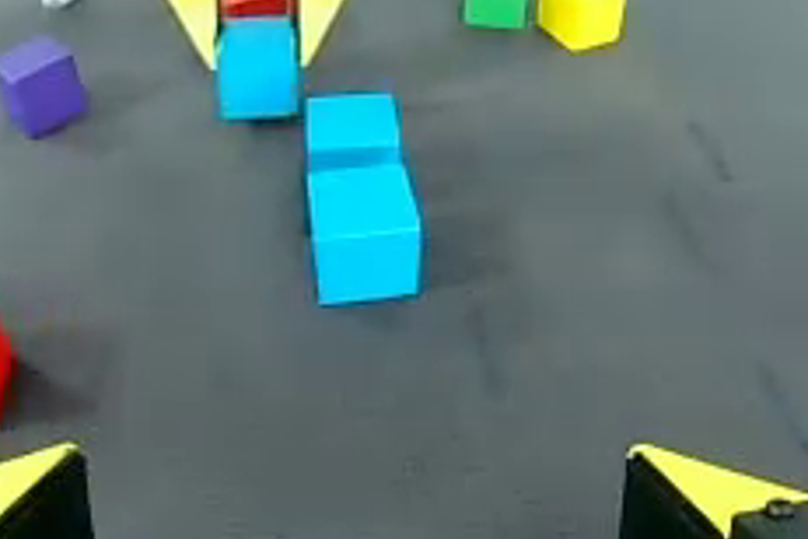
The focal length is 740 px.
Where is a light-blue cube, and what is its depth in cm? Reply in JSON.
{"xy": [365, 208], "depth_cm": 21.5}
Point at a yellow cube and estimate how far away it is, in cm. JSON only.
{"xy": [582, 5], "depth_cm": 32.9}
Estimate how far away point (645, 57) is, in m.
0.340
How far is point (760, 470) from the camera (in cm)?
17.3
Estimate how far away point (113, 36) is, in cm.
36.1
